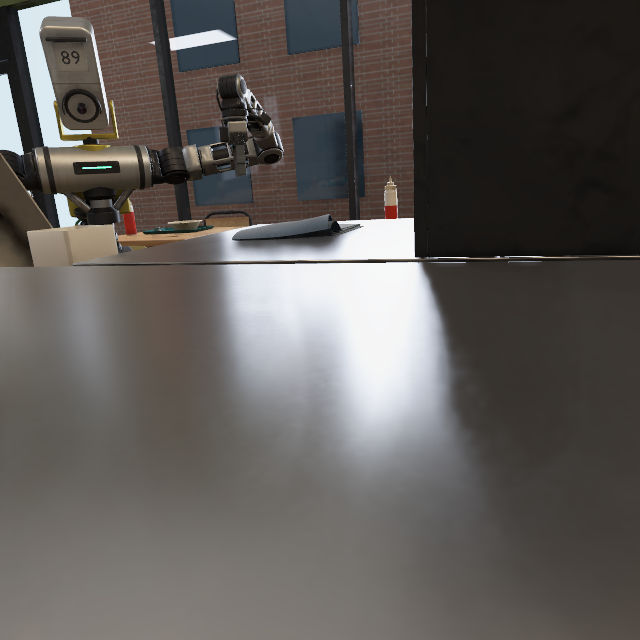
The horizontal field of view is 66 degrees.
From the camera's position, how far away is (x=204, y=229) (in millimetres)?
2981

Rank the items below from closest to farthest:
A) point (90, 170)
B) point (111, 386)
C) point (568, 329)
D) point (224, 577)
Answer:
point (224, 577) < point (111, 386) < point (568, 329) < point (90, 170)

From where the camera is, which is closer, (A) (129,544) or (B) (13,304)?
(A) (129,544)

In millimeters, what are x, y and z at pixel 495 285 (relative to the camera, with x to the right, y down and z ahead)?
(114, -22, 319)

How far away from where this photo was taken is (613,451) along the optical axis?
4.87 inches

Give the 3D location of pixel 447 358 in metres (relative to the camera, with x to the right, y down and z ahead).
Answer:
(0.051, 0.015, 0.195)

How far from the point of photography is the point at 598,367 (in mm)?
177

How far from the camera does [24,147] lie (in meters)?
4.200

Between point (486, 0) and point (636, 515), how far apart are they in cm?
40.9

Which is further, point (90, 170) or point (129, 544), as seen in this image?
point (90, 170)

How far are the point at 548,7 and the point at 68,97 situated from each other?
1.293 meters

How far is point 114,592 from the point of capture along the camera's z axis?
0.293 ft

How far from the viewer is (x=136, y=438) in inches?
5.76

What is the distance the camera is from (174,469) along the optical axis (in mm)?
128

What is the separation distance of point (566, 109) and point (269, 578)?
41.6 centimetres

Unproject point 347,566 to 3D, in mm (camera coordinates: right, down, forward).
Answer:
(5, 46, 92)

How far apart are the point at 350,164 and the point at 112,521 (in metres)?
3.438

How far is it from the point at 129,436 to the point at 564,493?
118 millimetres

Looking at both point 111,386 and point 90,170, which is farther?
point 90,170

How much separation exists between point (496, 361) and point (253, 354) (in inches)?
3.94

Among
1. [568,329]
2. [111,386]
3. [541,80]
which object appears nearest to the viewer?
[111,386]

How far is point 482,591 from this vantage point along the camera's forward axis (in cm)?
8.5

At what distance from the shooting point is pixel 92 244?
30.19 inches
